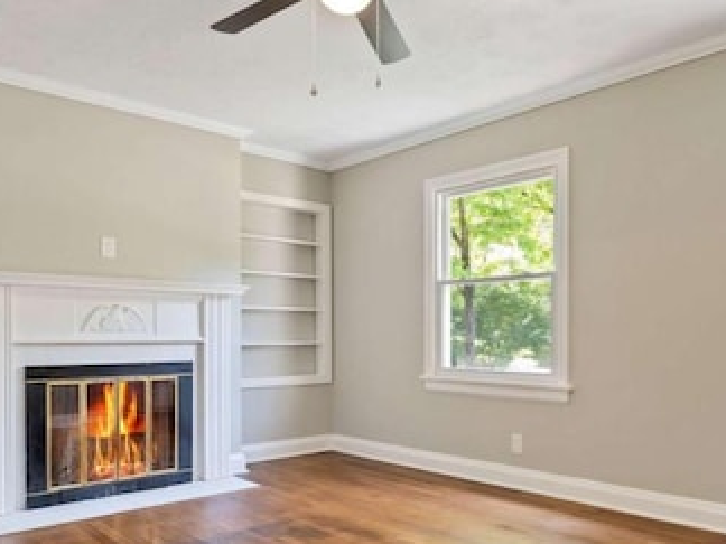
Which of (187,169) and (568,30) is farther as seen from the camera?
(187,169)

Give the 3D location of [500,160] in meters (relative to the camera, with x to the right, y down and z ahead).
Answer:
(0.94, -0.74, 4.47)

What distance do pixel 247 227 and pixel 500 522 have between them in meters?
3.12

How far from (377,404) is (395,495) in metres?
1.29

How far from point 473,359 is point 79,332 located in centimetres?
258

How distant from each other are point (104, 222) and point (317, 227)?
1922 millimetres

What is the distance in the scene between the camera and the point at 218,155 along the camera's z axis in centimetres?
498

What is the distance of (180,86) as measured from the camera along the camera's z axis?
4.24 meters

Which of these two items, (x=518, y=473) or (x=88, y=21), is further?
(x=518, y=473)

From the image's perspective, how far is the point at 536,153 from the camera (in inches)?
167

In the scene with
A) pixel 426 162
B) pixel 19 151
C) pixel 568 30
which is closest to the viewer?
pixel 568 30

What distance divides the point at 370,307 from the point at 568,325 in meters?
1.89

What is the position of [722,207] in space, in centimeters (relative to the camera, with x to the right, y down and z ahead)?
(185, -33, 331)

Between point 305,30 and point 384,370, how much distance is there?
273 centimetres

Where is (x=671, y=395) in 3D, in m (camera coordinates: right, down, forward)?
(1.68, 0.67, 3.42)

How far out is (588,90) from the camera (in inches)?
156

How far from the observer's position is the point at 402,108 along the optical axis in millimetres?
4545

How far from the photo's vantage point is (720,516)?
3139 mm

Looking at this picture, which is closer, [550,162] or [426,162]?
[550,162]

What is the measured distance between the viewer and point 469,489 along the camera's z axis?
165 inches

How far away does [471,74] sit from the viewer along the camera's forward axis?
3936 millimetres

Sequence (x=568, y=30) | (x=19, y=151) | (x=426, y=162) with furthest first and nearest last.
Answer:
(x=426, y=162), (x=19, y=151), (x=568, y=30)

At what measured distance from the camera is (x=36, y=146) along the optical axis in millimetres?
4190
